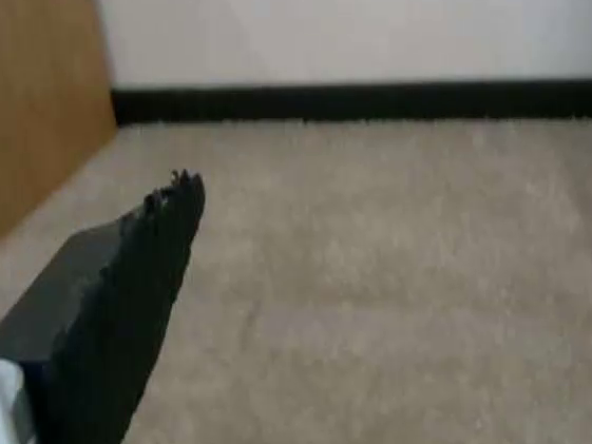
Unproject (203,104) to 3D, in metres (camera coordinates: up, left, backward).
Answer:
(0.143, 0.146, -0.853)

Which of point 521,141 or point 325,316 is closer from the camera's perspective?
point 325,316

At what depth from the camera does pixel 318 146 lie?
755 millimetres

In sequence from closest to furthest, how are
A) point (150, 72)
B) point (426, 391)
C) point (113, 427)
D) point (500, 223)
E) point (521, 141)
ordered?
point (113, 427), point (426, 391), point (500, 223), point (521, 141), point (150, 72)

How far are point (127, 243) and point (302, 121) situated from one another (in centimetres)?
73.8

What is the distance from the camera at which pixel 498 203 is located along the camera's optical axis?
1.929ft

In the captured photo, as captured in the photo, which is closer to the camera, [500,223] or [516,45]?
[500,223]

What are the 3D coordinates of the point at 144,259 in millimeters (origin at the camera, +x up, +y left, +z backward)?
(-5, 28, -102)

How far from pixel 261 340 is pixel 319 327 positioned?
53 millimetres

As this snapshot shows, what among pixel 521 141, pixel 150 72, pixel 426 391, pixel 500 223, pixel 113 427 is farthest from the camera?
pixel 150 72

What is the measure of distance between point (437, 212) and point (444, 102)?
222mm

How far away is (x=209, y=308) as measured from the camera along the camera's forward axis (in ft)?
1.700

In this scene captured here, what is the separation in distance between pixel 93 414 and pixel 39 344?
0.012 metres

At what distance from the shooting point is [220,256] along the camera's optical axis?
584mm

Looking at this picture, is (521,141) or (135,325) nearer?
(135,325)

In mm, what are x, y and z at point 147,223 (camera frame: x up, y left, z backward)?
(0, 28, -104)

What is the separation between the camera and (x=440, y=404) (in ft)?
1.277

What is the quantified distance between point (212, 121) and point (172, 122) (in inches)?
2.73

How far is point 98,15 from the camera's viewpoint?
0.845 m

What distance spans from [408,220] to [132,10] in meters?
0.519

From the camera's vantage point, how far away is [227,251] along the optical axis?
58.9cm

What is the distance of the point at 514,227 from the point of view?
548mm

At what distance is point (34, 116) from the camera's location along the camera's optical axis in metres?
0.717
